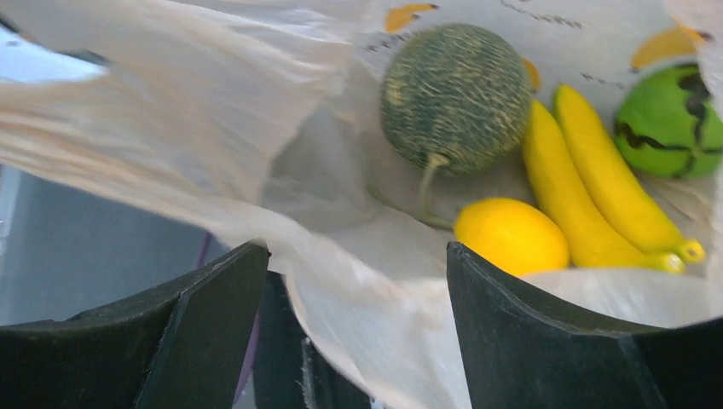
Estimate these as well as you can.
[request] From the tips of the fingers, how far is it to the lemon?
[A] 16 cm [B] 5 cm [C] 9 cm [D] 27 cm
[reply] [A] 16 cm
